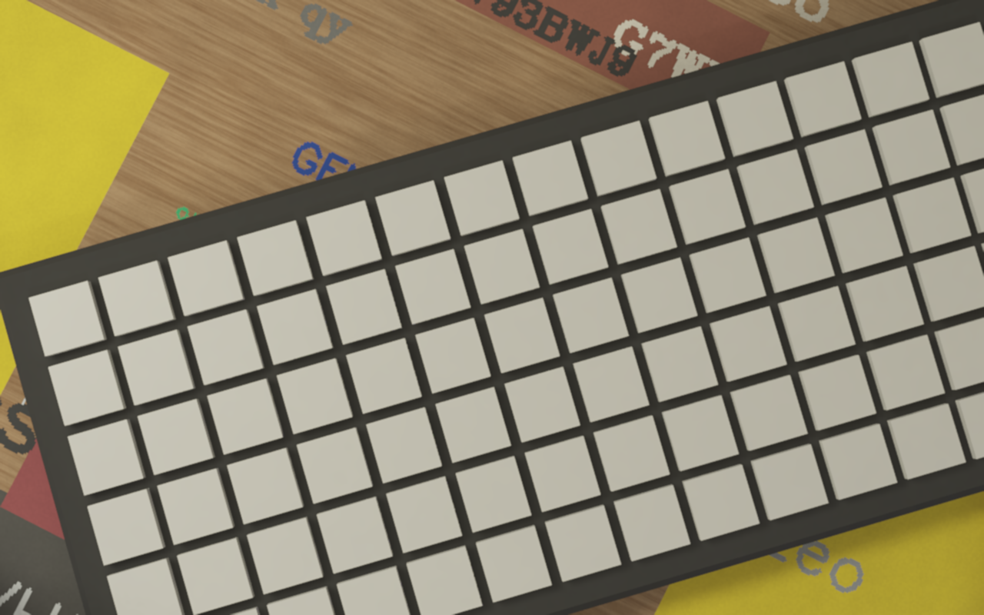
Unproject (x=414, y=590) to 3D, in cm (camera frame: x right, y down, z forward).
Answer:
(-2.0, 7.4, 39.4)

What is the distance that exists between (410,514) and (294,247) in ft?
0.25

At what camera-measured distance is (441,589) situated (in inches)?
15.50

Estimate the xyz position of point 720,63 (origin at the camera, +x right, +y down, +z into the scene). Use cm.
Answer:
(6.2, -6.6, 40.5)

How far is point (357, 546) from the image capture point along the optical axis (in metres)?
0.39

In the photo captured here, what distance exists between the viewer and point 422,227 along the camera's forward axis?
1.305 feet

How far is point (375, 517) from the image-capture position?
1.294ft

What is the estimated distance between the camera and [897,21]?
40.4cm

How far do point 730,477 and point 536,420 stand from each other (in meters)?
0.05

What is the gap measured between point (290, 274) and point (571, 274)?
0.07m

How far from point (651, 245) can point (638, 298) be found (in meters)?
0.01

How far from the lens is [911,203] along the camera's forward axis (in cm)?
39.9

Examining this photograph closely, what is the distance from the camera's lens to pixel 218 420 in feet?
1.30

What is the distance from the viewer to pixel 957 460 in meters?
0.40

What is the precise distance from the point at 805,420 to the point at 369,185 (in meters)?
0.13

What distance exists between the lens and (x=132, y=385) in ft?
1.30

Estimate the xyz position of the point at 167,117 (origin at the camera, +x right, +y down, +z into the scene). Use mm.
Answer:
(-90, -53, 415)

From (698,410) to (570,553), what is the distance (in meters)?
0.05
